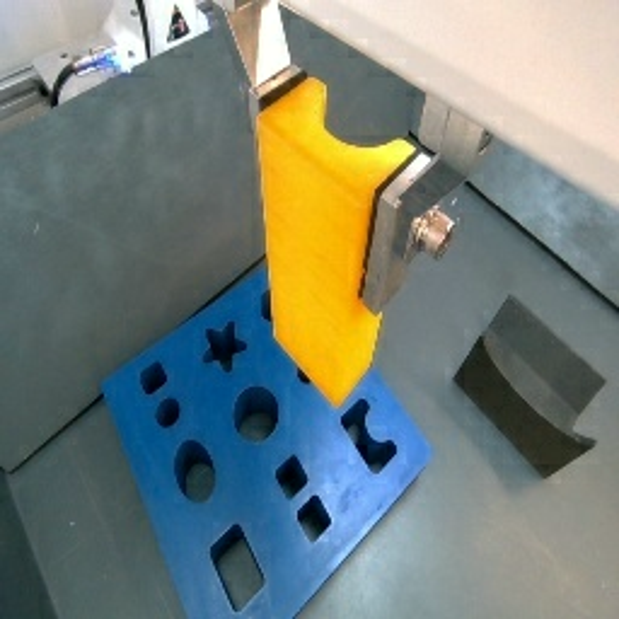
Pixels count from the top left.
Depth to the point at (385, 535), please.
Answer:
Close to 365 millimetres.
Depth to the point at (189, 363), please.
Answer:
Close to 377 millimetres.
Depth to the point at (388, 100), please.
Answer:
Close to 598 millimetres.
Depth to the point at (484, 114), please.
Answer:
Close to 67 millimetres.
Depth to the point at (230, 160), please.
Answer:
Close to 463 millimetres.
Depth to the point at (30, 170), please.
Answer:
Close to 345 millimetres.
